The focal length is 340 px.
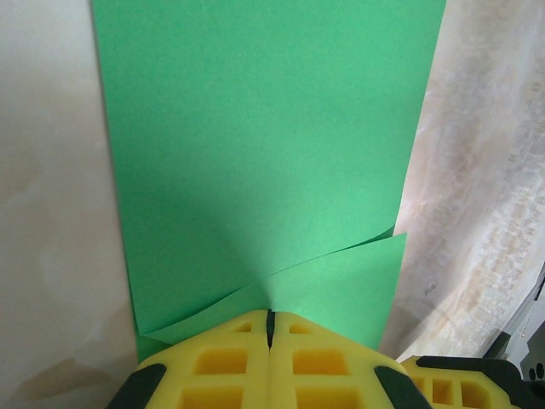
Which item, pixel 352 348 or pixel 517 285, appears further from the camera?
pixel 517 285

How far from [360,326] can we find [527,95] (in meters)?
0.162

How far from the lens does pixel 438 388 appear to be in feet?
0.478

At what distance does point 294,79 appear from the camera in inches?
2.90

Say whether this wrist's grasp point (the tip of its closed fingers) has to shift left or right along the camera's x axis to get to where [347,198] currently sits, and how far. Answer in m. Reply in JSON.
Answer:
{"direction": "right", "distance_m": 0.023}

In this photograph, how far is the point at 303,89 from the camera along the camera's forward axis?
0.076 meters

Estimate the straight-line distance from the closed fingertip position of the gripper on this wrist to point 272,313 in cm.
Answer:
0.8

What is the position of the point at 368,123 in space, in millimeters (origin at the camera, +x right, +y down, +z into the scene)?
(29, -24, 97)

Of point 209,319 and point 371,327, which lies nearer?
point 209,319

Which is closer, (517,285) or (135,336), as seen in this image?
(135,336)

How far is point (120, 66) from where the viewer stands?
0.167 feet

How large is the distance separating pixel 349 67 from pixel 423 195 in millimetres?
76

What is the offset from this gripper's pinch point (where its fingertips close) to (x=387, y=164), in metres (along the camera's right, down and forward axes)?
(0.039, -0.048, 0.017)

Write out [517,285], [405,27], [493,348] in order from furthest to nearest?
[493,348], [517,285], [405,27]

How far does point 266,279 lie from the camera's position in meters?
0.090

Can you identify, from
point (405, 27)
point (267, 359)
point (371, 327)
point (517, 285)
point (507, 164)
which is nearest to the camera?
point (267, 359)

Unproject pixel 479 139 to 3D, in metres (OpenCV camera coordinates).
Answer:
(0.103, -0.033, 0.160)

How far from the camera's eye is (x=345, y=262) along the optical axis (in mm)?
113

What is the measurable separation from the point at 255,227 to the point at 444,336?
228mm

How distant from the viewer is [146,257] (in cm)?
6.4

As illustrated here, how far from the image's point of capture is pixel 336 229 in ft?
0.340

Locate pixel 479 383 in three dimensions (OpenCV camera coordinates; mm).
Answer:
(88, 72, 136)

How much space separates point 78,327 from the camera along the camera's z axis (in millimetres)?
60

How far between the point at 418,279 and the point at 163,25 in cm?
16.0

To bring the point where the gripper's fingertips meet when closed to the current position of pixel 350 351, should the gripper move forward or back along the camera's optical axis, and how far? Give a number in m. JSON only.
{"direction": "back", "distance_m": 0.025}

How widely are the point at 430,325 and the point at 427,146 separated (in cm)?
13.3

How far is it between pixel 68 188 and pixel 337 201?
0.230 feet
